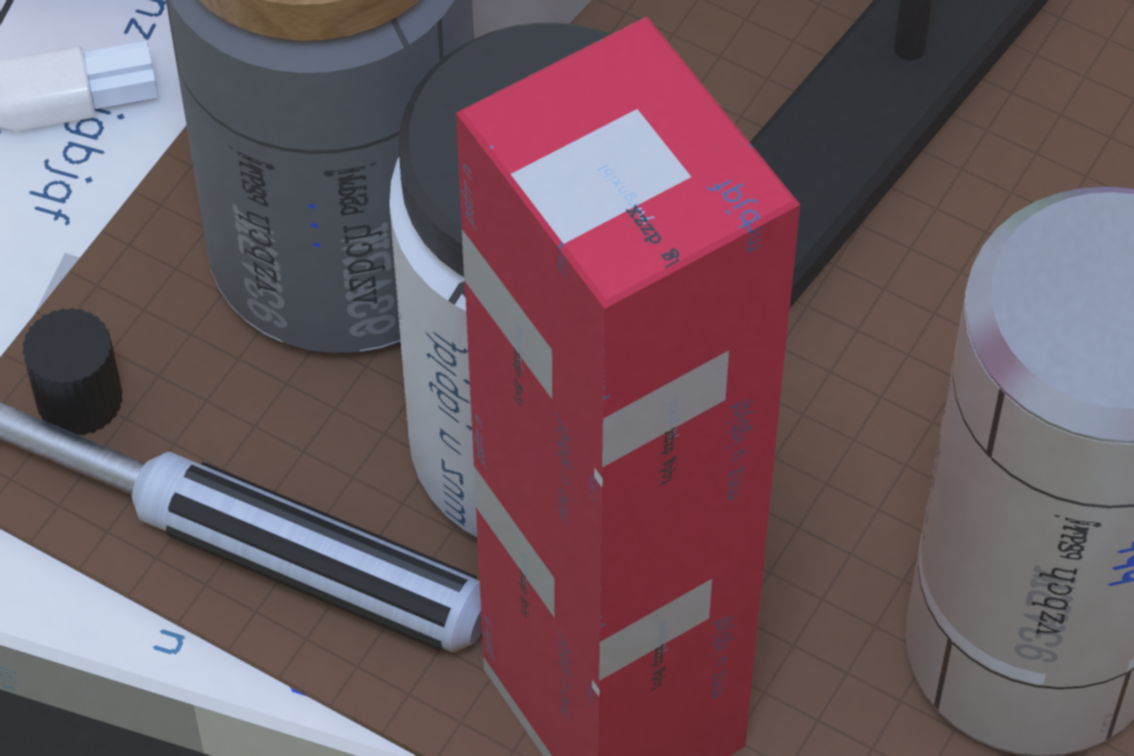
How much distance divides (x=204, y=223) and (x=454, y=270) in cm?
11.3

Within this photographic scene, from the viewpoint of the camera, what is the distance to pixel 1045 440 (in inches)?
22.91

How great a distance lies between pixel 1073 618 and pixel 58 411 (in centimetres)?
22.5

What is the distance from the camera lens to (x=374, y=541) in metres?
0.695

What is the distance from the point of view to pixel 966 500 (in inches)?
24.38

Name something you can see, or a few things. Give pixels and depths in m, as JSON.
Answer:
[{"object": "screwdriver", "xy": [275, 536], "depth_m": 0.696}, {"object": "plug", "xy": [72, 83], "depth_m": 0.765}]

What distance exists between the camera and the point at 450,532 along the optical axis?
0.714 metres

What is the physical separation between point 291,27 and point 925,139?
0.182 metres

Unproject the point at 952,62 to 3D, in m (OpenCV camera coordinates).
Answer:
(0.088, -0.072, 0.765)

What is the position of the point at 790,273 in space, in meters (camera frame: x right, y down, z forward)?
(0.036, -0.017, 0.537)

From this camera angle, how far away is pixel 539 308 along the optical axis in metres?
0.541

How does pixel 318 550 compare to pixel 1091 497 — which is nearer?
pixel 1091 497

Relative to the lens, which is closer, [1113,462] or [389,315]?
[1113,462]

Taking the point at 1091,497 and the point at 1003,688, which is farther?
the point at 1003,688

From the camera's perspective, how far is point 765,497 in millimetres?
598

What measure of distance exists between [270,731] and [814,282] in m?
0.158

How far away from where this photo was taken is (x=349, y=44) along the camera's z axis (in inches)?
25.37

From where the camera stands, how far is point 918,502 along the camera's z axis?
718mm
